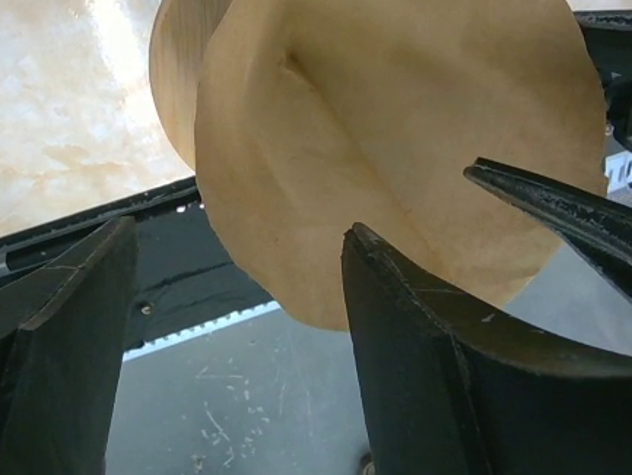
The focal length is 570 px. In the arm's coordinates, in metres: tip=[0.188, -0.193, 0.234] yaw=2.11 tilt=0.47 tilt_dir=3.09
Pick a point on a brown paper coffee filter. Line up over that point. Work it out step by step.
Brown paper coffee filter: at (400, 105)
Going straight down, the gripper lands at: (232, 231)
Error right in the image ≈ 0.061 m
Error up in the image ≈ 0.020 m
Image right, in the arm's axes = (cos(yaw), sin(yaw)) = (cos(2.11), sin(2.11)) = (-0.513, 0.858)
Image up, in the arm's axes = (-sin(yaw), cos(yaw)) = (-0.858, -0.513)
Move = error right × image right + error up × image up = 0.061 × (-0.513, 0.858) + 0.020 × (-0.858, -0.513) = (-0.048, 0.042) m
Goal = tip + move = (0.188, -0.193) + (-0.048, 0.042) = (0.140, -0.151) m
Length of the move = √((-0.048)² + 0.042²) = 0.064 m
Lined up before the move (within 0.02 m)? 0.064 ≥ 0.02, so no
